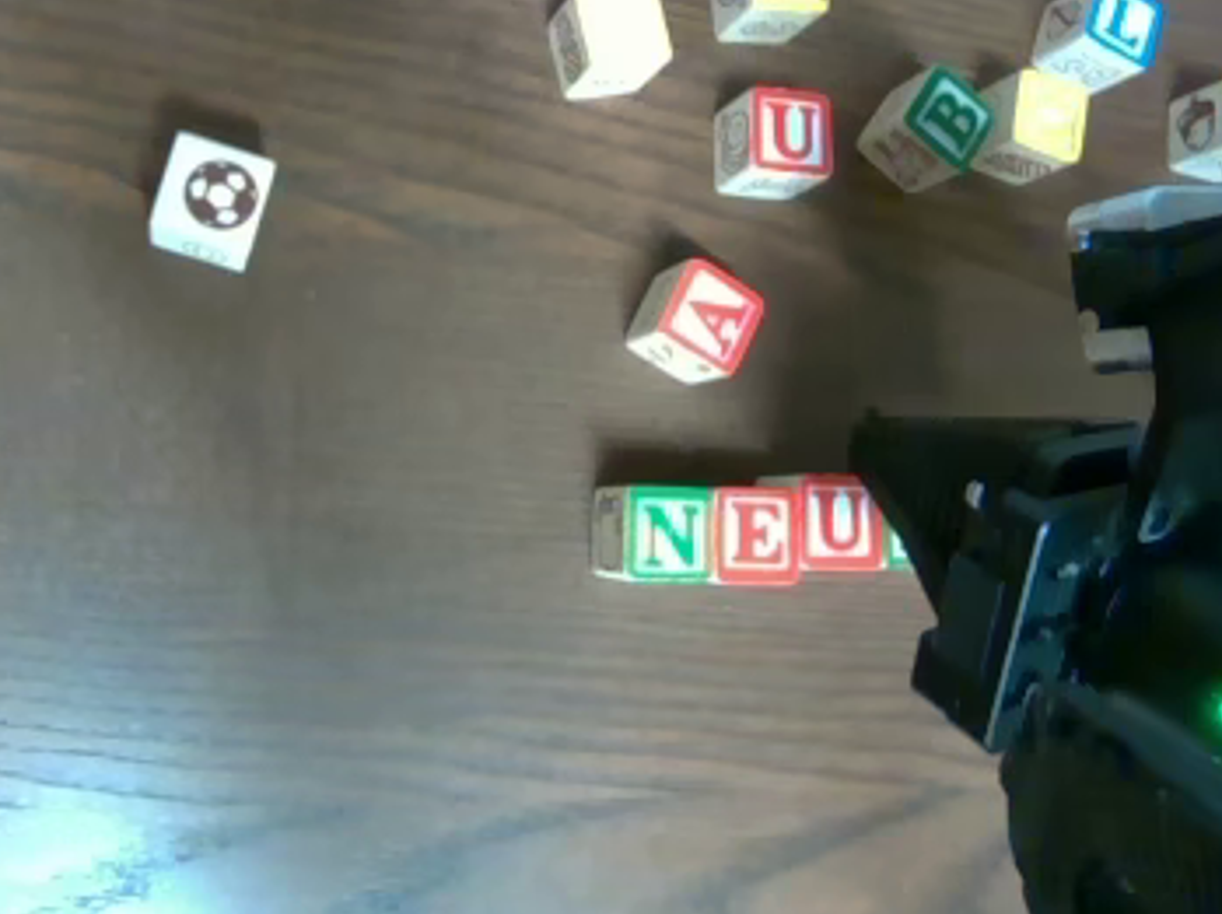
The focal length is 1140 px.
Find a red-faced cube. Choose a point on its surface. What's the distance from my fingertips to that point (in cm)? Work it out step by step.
Where the fingertips would meet: pixel (452, 752), depth ≈ 9.5 cm
Red-faced cube: pixel (772, 131), depth ≈ 38.8 cm
Ahead = object depth − fingertip depth = 38.8 − 9.5 = 29.3 cm
Right of the fingertips ≈ 10.6 cm
Down from the fingertips ≈ -10.8 cm
Total distance = √(ahead² + right² + down²) = √(29.3² + 10.6² + (-10.8)²) = 33.0 cm
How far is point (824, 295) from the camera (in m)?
0.42
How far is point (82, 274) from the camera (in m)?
0.35
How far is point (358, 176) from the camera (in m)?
0.38
